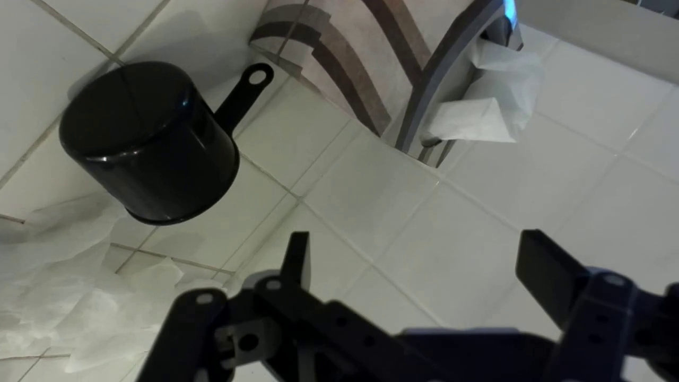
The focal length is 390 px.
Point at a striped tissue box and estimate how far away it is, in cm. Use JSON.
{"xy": [366, 64], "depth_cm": 22.4}
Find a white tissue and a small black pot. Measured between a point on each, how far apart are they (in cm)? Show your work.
White tissue: pixel (477, 119), depth: about 24.1 cm
Small black pot: pixel (153, 144), depth: about 19.4 cm
Offset across the image: about 18.0 cm
Depth offset = 24.1 - 19.4 = 4.7 cm
Distance = sqrt(offset across the image^2 + depth offset^2) = sqrt(18.0^2 + 4.7^2) = 18.6 cm
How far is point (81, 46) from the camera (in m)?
0.208
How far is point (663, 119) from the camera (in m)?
0.358
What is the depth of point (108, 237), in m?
0.272
